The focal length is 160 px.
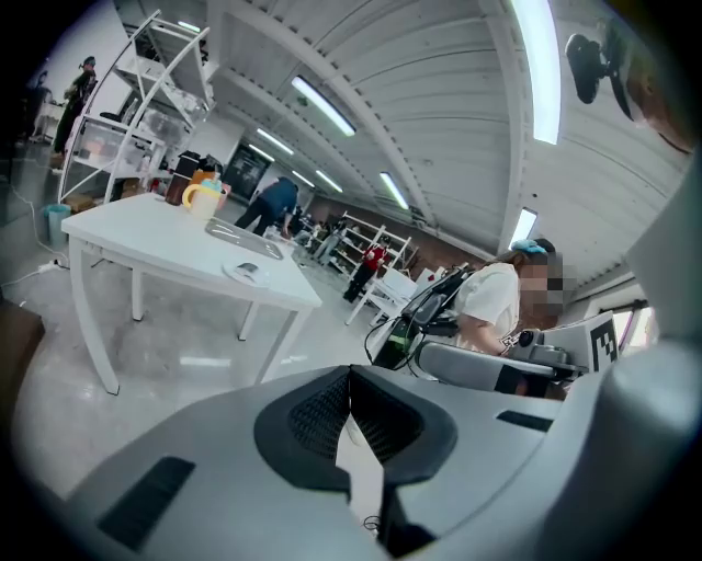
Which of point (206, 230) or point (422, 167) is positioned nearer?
point (206, 230)

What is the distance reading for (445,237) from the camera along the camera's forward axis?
151.81 inches

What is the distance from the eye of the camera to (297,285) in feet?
1.972

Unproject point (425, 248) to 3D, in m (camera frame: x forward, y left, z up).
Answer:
(4.251, -2.120, 0.981)

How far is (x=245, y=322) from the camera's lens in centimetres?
103.7

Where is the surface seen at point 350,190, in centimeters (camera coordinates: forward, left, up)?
(550.7, -9.9, 339.1)

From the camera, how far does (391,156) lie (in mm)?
2518

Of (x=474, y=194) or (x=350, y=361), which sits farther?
(x=474, y=194)

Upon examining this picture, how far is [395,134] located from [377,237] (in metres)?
2.789

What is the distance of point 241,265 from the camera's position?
43.7 centimetres

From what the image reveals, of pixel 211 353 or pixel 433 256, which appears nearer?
pixel 211 353

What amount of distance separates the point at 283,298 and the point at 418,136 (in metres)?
2.987

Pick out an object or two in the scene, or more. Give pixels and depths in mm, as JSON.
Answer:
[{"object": "distant plate", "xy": [247, 272], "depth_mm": 417}]

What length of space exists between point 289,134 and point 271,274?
5.624 m

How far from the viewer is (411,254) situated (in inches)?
170.45

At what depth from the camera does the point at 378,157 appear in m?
3.043

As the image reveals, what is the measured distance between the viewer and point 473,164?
69.81 inches

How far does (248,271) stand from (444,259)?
14.892ft
